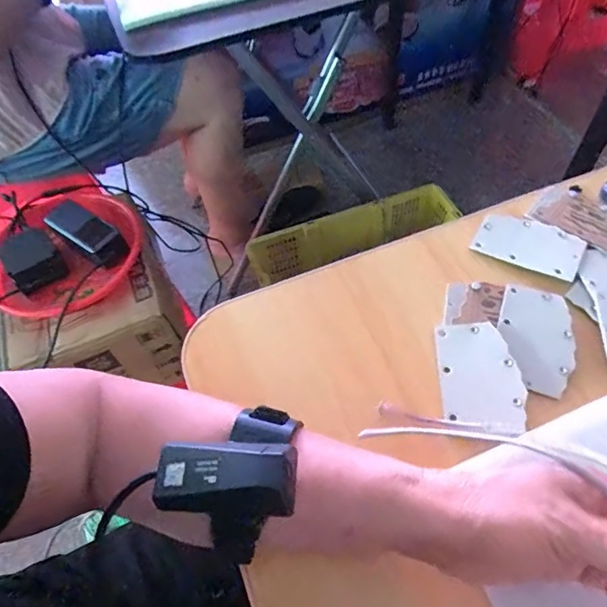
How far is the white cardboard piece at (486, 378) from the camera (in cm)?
34.7
